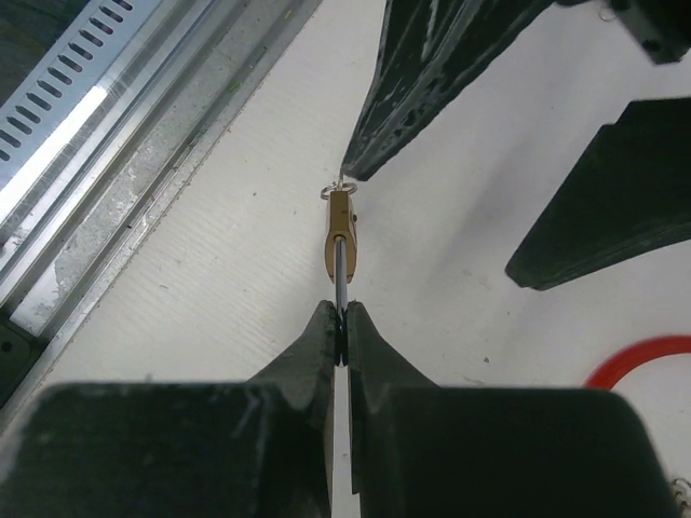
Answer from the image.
Could you estimate how far the spot at pixel column 43, row 75 is from the camera? Give it in inches. 10.9 inches
Of the spot at pixel column 374, row 103 and the spot at pixel column 332, row 180, which one is farther from the camera? the spot at pixel column 332, row 180
I want to know how far the spot at pixel column 660, row 235 is from the camera. Give it in inches. 4.8 inches
